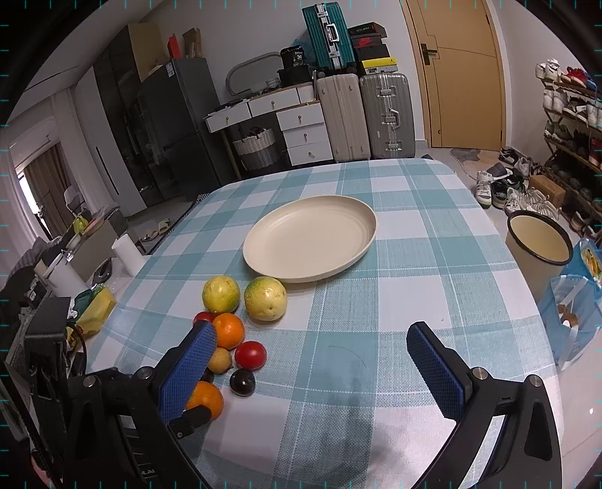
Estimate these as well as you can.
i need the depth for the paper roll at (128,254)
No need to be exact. 556 mm from the camera.
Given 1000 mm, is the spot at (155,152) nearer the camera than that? no
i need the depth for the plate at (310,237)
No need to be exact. 349 mm.
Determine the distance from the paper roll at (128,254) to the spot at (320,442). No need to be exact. About 730 mm, straight-line.
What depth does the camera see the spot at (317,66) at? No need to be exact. 1253 mm or so.
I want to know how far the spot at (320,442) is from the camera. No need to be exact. It's 146 mm away.
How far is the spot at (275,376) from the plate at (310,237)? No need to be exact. Around 211 mm, point to point.
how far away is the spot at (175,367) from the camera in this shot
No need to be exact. 70 mm or so.
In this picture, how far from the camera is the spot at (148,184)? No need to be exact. Depth: 2166 mm.
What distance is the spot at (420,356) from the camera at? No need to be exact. Roughly 93 mm from the viewpoint.
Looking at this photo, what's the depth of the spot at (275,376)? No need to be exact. 201 mm or so.
